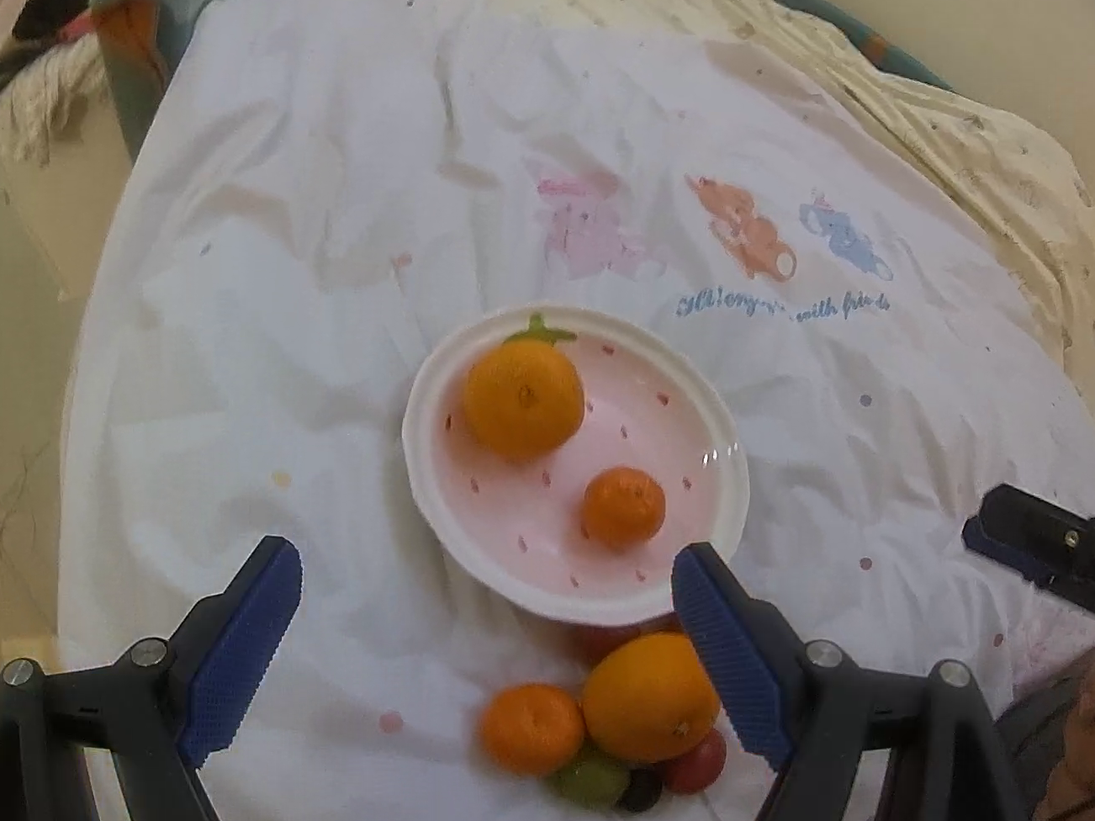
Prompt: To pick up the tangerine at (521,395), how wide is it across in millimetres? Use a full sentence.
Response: A grasp on the tangerine at (521,395) requires a jaw opening of about 63 millimeters.

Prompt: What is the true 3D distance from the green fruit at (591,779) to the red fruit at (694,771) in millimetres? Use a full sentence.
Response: distance from the green fruit at (591,779) to the red fruit at (694,771) is roughly 50 millimeters

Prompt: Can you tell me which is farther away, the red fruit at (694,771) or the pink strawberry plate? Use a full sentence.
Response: Measured from the camera, the farther of the red fruit at (694,771) and the pink strawberry plate is the pink strawberry plate.

